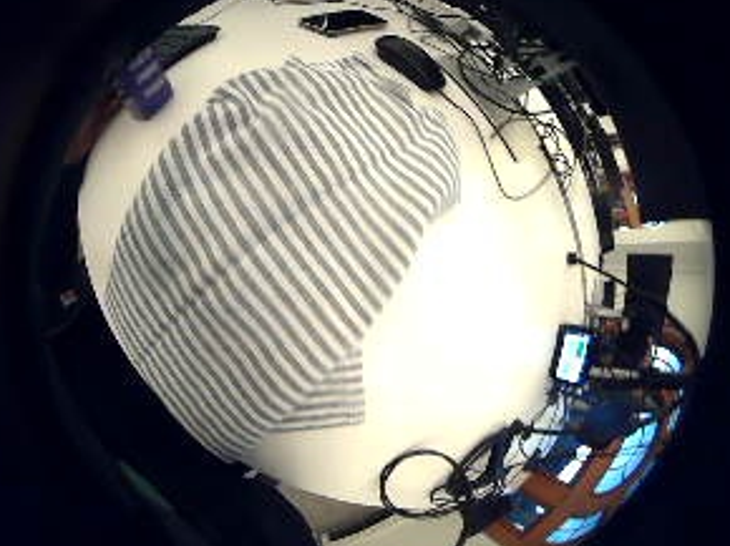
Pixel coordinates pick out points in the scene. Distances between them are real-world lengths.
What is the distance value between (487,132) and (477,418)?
409 millimetres

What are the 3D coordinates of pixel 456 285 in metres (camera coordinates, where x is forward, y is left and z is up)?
(0.175, -0.090, -0.012)

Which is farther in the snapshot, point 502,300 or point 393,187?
point 502,300

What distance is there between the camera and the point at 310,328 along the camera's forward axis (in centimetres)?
11.3

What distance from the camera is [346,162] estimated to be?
119 millimetres

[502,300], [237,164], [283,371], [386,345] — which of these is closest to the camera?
[237,164]

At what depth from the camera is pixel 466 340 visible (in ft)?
0.595

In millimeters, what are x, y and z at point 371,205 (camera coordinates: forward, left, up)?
(131, -4, 49)

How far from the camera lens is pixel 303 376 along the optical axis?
0.110m

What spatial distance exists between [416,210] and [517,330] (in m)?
0.232

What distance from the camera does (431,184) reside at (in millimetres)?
147

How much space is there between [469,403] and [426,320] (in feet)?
0.480

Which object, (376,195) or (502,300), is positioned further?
(502,300)

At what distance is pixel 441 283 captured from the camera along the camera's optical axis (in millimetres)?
169

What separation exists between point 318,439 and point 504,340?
24.6 centimetres

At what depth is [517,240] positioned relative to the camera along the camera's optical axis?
210 mm

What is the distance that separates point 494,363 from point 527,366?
0.121m

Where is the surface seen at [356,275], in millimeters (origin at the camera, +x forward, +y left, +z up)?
(125, 6, -2)

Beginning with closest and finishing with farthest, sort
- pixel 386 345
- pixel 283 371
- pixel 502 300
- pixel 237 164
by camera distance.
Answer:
1. pixel 237 164
2. pixel 283 371
3. pixel 386 345
4. pixel 502 300

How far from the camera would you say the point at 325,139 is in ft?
0.355

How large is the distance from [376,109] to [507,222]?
204 mm

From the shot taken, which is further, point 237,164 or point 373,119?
point 373,119

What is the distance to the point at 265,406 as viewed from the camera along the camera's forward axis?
101 millimetres
